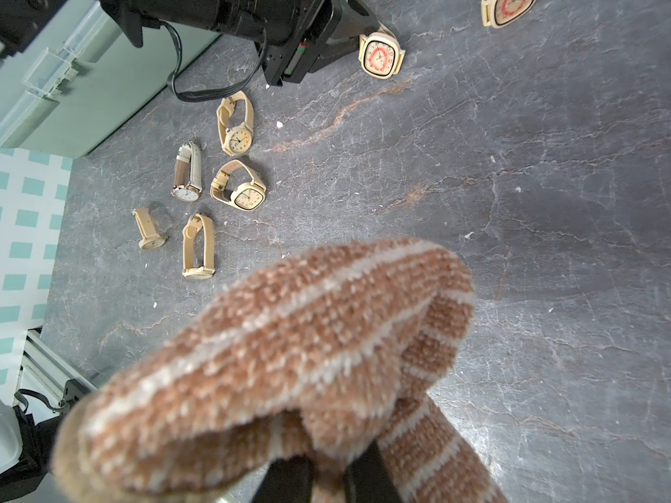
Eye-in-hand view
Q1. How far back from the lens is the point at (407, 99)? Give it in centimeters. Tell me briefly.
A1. Approximately 26.6 centimeters.

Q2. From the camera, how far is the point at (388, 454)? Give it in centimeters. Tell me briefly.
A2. Estimated at 8.4 centimeters.

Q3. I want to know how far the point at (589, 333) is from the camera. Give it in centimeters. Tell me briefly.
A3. Looks like 20.2 centimeters.

